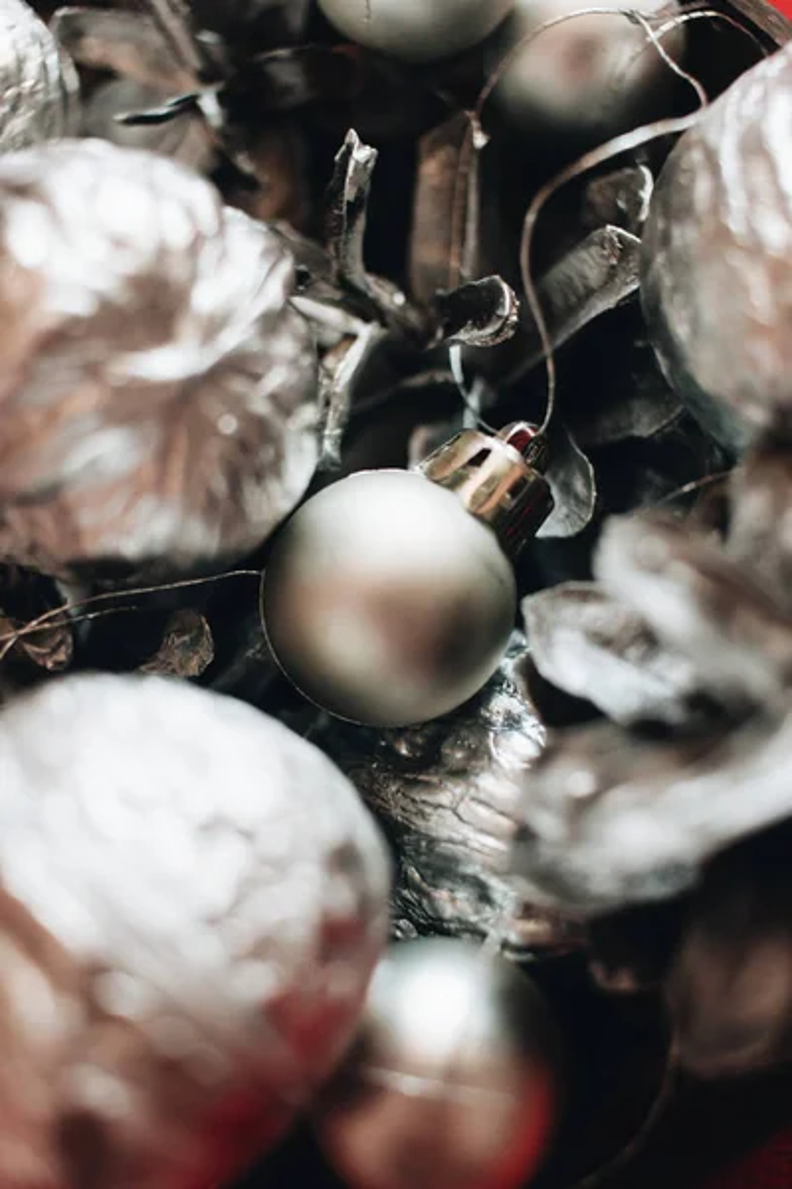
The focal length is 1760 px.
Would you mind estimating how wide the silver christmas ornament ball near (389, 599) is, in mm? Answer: Just about 29 millimetres.
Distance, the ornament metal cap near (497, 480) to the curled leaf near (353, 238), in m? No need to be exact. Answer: They're about 0.04 metres apart.
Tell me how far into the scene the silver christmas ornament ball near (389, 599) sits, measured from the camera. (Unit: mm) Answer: The camera is 198 millimetres from the silver christmas ornament ball near (389, 599).
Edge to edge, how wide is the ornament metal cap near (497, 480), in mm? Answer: I'd estimate 15 millimetres.
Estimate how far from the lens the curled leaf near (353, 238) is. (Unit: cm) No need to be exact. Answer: Somewhere near 22 centimetres.
